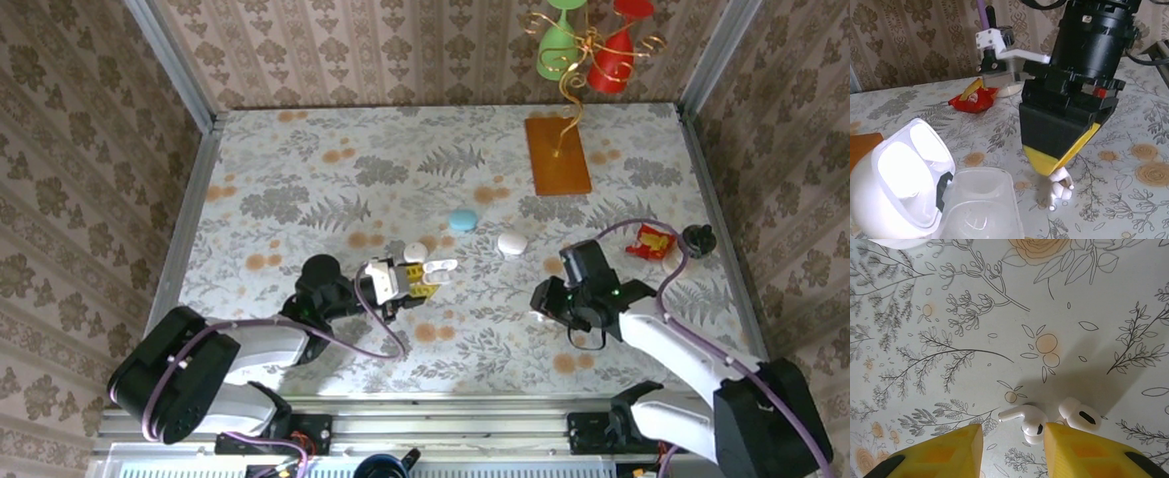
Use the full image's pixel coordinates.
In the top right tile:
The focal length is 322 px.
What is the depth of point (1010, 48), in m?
0.530
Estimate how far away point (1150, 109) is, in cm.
42.6
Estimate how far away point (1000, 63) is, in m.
0.300
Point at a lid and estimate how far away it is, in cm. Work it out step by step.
Location: (899, 182)
Edge pixels: (874, 148), (935, 230)
Span in the image = √((935 − 874)² + (230 − 148)²) = 102 px
Physical span ≈ 2.2 cm
Distance from the camera = focal length × physical span / span in the image = 322 × 2.2 / 102 = 6.9 cm
